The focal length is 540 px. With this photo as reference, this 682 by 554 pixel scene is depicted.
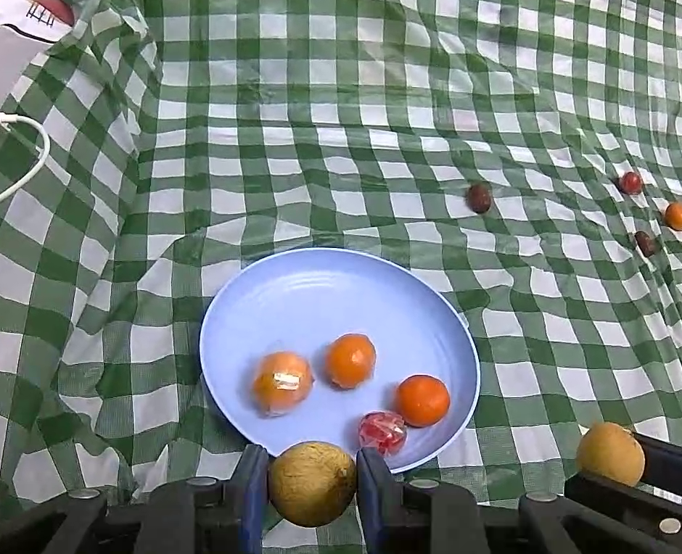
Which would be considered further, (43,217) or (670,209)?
(670,209)

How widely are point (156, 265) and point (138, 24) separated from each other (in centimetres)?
30.7

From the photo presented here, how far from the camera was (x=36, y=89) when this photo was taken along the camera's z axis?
36.7 cm

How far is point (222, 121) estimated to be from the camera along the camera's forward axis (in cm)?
60.4

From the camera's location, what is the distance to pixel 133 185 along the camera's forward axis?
46.9 centimetres

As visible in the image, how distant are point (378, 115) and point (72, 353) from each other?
1.553 ft

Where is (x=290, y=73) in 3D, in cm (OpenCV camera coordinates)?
(-6.0, -25.4, 63.7)

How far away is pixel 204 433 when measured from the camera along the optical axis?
12.54 inches

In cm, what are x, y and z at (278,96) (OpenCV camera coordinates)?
(-7.5, -22.5, 64.1)

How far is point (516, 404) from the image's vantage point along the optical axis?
0.393 meters

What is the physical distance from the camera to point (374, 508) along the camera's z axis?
0.101 metres

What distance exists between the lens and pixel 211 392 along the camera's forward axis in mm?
326

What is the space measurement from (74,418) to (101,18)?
1.201 ft

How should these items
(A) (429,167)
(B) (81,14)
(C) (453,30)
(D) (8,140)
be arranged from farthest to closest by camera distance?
1. (C) (453,30)
2. (A) (429,167)
3. (B) (81,14)
4. (D) (8,140)

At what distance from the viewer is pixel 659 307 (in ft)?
1.651

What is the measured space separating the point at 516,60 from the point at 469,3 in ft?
0.347

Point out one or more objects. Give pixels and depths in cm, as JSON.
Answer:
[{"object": "blue plate", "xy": [302, 294], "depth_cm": 42.5}, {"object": "checked cloth", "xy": [404, 61], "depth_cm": 65.9}, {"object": "yellow-brown fruit", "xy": [313, 484], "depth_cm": 12.1}]

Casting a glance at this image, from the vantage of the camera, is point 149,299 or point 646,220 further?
point 646,220
